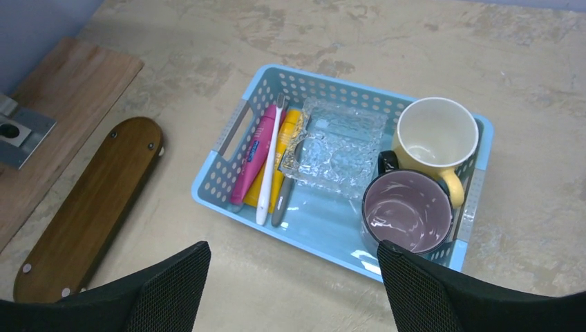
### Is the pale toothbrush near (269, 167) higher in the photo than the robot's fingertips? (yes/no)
Yes.

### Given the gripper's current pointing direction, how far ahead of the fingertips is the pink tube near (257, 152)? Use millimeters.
234 millimeters ahead.

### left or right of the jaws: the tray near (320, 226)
Right, I think.

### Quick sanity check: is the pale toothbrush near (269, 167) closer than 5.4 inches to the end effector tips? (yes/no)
no

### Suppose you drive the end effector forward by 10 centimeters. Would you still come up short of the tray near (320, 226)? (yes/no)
yes

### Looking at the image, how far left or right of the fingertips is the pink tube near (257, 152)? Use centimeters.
Just about 5.0 centimeters to the left.

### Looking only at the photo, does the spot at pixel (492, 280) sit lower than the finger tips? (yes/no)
Yes.

